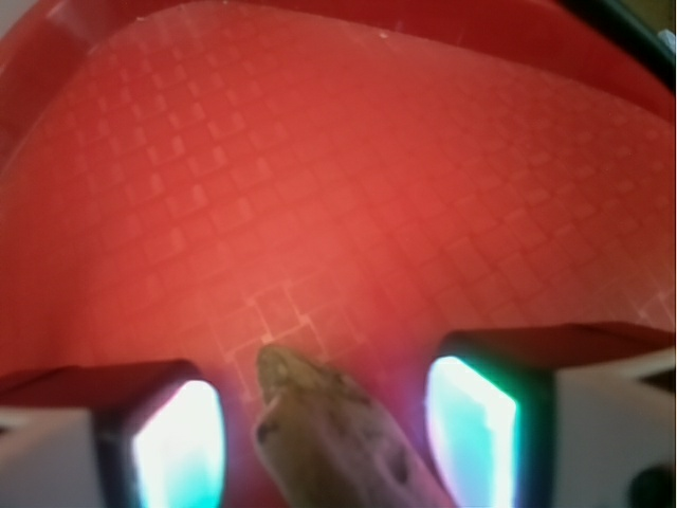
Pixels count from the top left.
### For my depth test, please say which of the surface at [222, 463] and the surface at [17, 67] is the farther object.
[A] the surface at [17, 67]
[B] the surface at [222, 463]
[A]

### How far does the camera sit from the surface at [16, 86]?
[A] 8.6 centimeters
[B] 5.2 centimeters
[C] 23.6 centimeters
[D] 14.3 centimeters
[A]

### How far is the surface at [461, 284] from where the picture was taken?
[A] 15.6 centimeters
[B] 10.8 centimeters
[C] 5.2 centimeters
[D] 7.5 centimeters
[D]

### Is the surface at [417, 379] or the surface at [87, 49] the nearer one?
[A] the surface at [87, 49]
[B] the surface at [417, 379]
[B]

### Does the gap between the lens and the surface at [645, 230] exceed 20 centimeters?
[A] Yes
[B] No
[B]

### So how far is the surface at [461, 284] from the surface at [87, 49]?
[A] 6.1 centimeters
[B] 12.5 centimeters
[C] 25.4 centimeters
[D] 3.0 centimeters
[B]

